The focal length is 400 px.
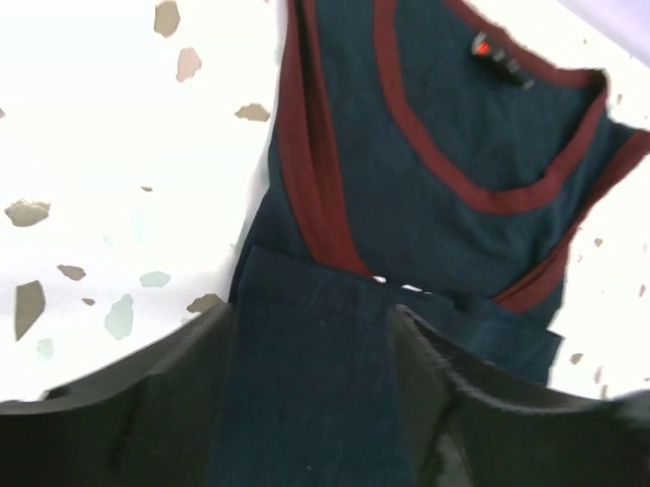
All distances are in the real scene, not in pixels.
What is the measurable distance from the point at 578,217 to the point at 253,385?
28.7cm

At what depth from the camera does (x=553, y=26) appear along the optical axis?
32.0 cm

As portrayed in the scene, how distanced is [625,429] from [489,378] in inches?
1.86

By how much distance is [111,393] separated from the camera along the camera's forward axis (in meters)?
0.070

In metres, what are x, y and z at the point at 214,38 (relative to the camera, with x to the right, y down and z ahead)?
(-0.062, -0.110, 0.207)

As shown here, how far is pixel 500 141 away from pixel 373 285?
0.152 m

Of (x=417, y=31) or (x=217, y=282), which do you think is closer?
(x=217, y=282)

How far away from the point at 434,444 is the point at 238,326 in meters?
0.148

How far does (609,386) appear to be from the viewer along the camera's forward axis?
37.8 centimetres

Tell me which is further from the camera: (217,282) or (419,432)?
(217,282)

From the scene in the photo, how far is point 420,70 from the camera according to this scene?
0.860 feet

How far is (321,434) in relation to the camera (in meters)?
0.236

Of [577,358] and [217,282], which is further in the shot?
[577,358]

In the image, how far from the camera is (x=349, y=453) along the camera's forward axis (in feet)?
0.805

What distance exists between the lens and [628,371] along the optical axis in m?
0.390

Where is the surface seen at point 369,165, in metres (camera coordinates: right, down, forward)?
(0.023, -0.050, 0.246)

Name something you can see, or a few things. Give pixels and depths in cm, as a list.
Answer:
- neck label [498, 56]: 27.9 cm

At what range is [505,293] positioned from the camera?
29.8 cm
